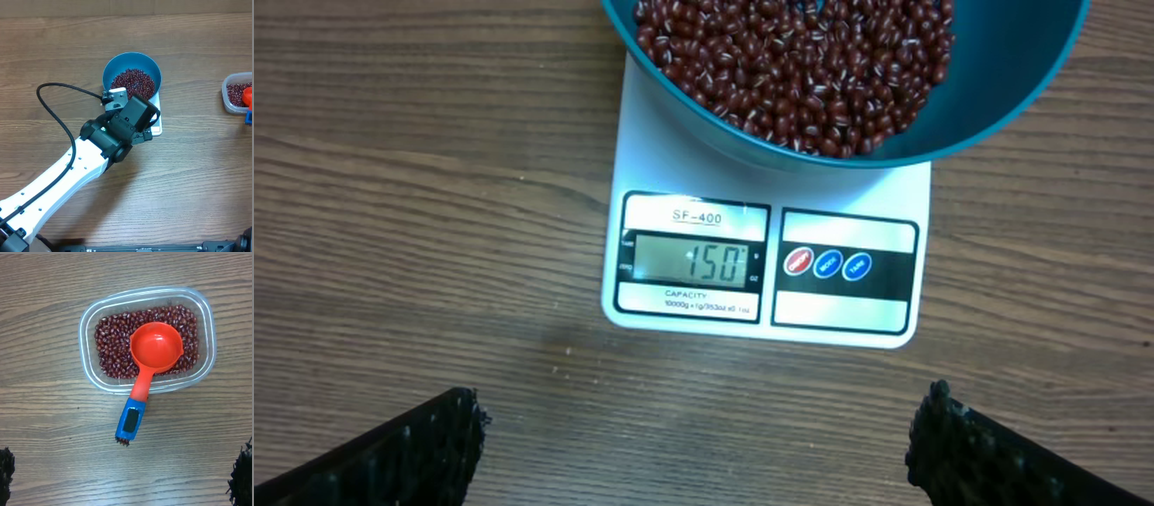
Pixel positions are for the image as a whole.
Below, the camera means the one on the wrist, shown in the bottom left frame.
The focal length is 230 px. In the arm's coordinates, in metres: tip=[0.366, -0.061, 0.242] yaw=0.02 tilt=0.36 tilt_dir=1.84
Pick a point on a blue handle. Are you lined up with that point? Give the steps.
Blue handle: pixel (133, 418)
Going straight down, the gripper lands at: (140, 398)
Gap right in the picture: about -0.007 m
Gap up in the picture: about -0.023 m
Picture right, in the arm's axes = (cos(yaw), sin(yaw)) = (cos(0.02), sin(0.02)) = (1.000, 0.020)
Picture up, in the arm's axes = (-sin(yaw), cos(yaw)) = (-0.020, 1.000)
Move = gap right * picture right + gap up * picture up = -0.007 * (1.000, 0.020) + (-0.023) * (-0.020, 1.000) = (-0.007, -0.023) m
Target = tip + move = (0.366, -0.061) + (-0.007, -0.023) = (0.359, -0.084) m
Length of the move = sqrt((-0.007)^2 + (-0.023)^2) = 0.024 m
Lined up (within 0.02 m)? 0.024 >= 0.02, so no
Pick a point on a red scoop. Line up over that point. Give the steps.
Red scoop: pixel (154, 348)
Going straight down, the gripper lands at: (140, 398)
Gap right in the picture: about 0.016 m
Gap up in the picture: about 0.058 m
Picture right, in the arm's axes = (cos(yaw), sin(yaw)) = (cos(0.02), sin(0.02)) = (1.000, 0.020)
Picture up, in the arm's axes = (-sin(yaw), cos(yaw)) = (-0.020, 1.000)
Move = gap right * picture right + gap up * picture up = 0.016 * (1.000, 0.020) + 0.058 * (-0.020, 1.000) = (0.015, 0.058) m
Target = tip + move = (0.366, -0.061) + (0.015, 0.058) = (0.381, -0.003) m
Length of the move = sqrt(0.015^2 + 0.058^2) = 0.060 m
Lined up before the move (within 0.02 m)? 0.060 >= 0.02, so no
